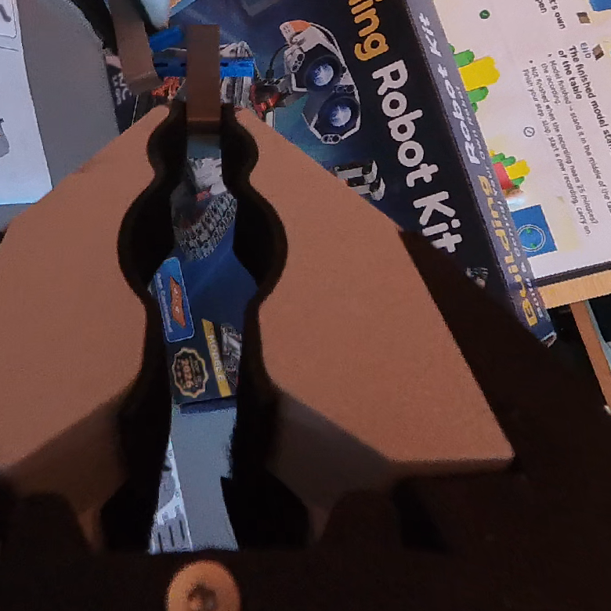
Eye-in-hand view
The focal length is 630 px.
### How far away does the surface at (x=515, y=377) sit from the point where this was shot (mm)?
81

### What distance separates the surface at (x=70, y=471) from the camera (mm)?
69

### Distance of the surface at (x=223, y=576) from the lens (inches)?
2.3

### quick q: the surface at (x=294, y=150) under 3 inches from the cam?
nope

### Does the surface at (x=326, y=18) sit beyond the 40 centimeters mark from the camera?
nope

